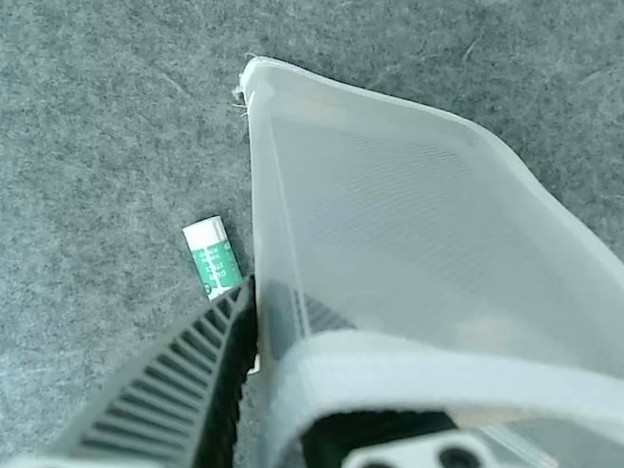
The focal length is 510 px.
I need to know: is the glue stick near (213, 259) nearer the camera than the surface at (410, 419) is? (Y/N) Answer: N.
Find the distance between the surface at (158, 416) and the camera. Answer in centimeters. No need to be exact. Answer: That's 8 centimeters.
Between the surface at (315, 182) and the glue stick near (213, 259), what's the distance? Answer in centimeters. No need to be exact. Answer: Looks like 7 centimeters.
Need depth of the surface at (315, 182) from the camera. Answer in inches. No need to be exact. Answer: 10 inches from the camera.
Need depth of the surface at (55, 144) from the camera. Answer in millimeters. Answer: Approximately 247 millimeters.
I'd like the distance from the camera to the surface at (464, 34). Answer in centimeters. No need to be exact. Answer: I'd say 26 centimeters.
